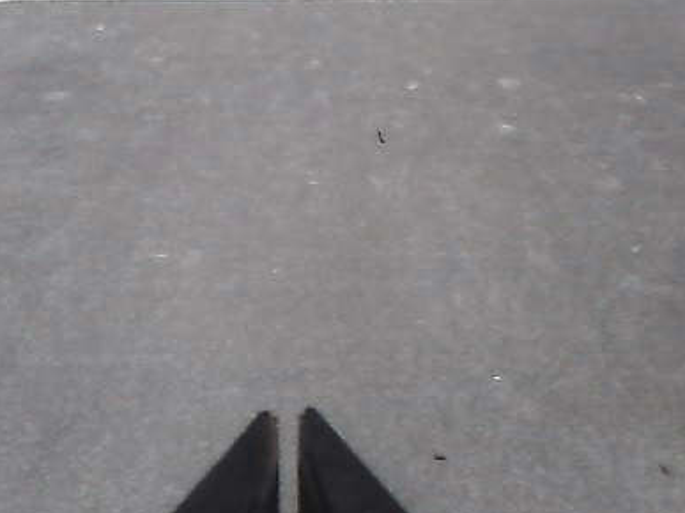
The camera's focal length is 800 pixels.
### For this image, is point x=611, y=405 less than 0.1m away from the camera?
nope

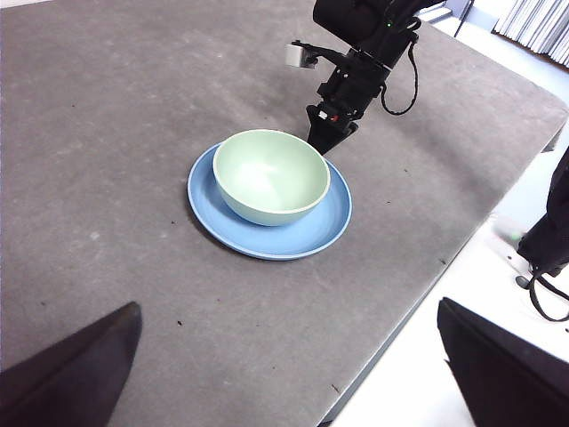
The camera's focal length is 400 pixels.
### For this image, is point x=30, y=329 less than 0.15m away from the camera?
nope

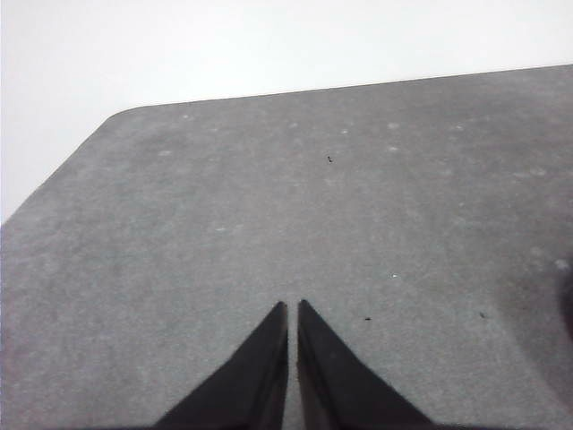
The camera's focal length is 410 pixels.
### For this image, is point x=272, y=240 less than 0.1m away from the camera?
nope

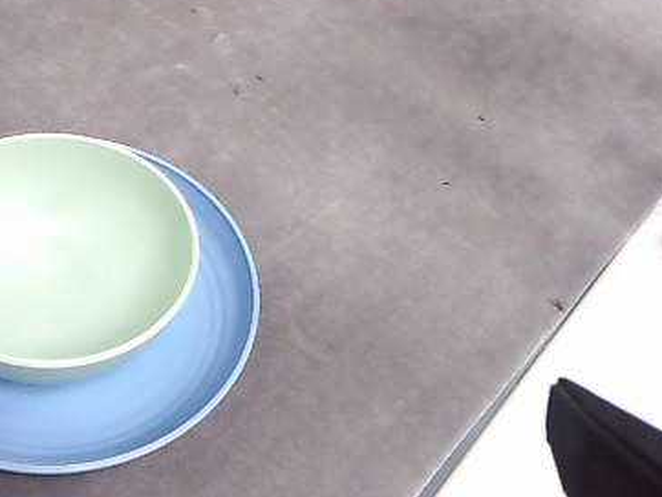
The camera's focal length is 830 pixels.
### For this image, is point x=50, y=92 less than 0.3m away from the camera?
nope

